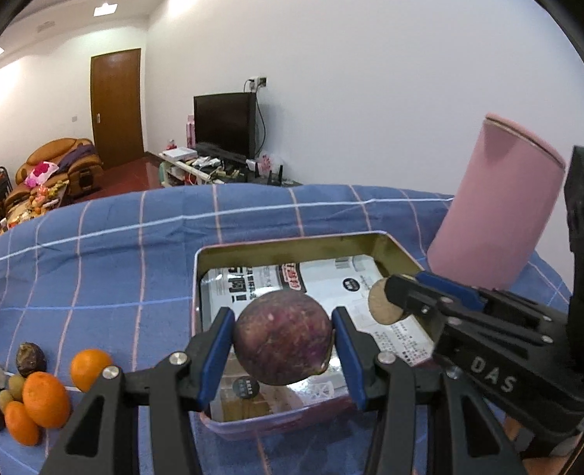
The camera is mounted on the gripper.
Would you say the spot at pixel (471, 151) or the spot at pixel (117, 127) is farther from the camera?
The spot at pixel (117, 127)
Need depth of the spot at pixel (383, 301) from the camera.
Approx. 15.2cm
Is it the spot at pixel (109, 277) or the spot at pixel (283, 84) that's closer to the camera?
The spot at pixel (109, 277)
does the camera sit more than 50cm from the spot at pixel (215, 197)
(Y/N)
N
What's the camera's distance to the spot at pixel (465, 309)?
Approx. 8.6cm
